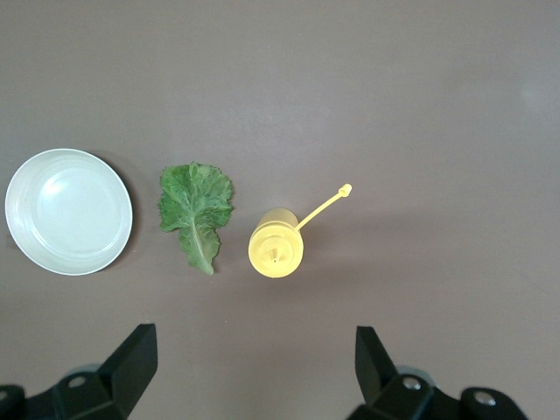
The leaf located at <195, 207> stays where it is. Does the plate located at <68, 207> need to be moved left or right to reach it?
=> Right
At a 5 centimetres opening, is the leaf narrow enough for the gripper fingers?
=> No
